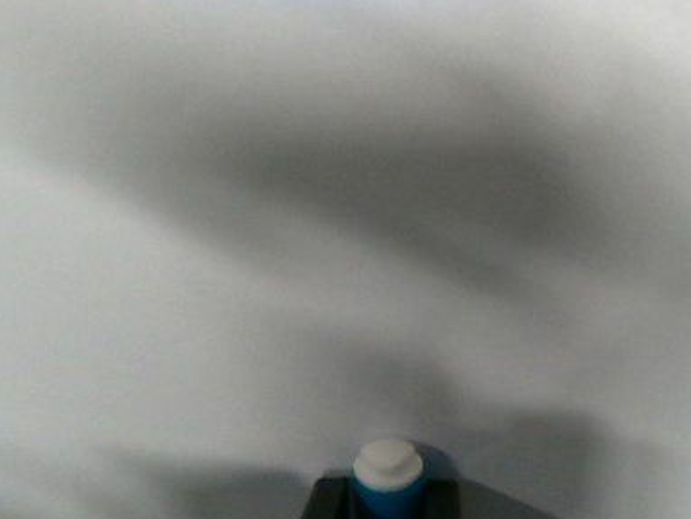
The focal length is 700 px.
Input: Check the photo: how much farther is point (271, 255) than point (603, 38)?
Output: I'd say 22 millimetres.
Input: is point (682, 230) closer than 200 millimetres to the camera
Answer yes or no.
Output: Yes.
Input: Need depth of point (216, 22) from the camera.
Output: Around 139 millimetres.
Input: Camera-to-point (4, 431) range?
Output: That's 173 millimetres.
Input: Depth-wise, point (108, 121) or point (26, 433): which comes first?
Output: It looks like point (108, 121) is nearer.
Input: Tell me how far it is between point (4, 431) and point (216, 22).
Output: About 107 millimetres.
